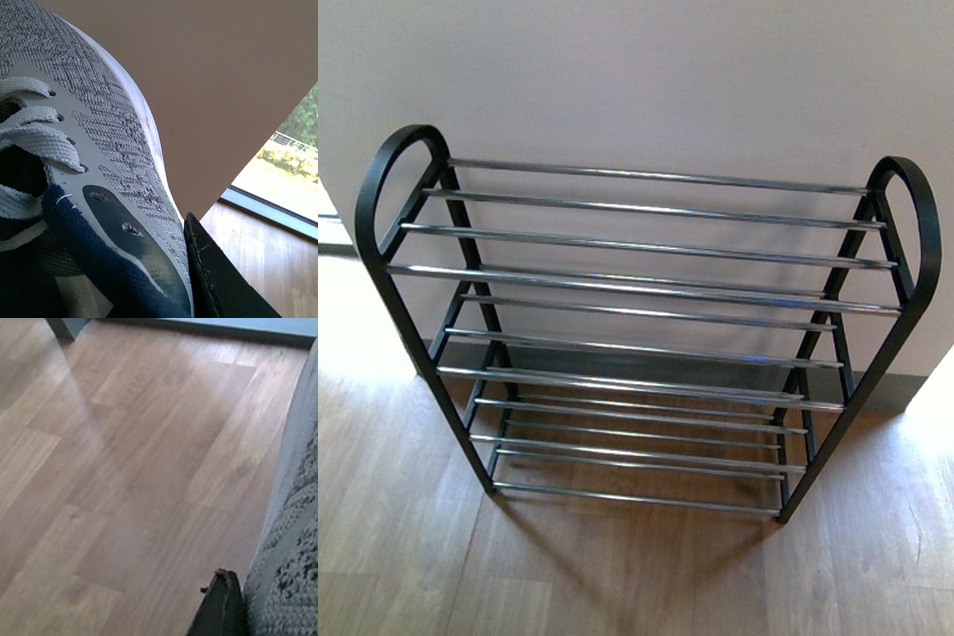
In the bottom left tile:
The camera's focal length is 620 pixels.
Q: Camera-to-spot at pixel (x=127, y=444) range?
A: 47.0 inches
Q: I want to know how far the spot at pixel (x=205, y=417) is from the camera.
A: 45.8 inches
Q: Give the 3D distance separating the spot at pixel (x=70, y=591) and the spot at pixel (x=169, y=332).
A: 24.9 inches
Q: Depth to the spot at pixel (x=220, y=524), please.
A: 39.3 inches
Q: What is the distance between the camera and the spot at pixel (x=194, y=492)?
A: 41.7 inches
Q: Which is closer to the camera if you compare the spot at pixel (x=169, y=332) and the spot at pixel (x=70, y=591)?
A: The spot at pixel (x=70, y=591)
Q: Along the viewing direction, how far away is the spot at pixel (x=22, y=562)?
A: 43.5 inches
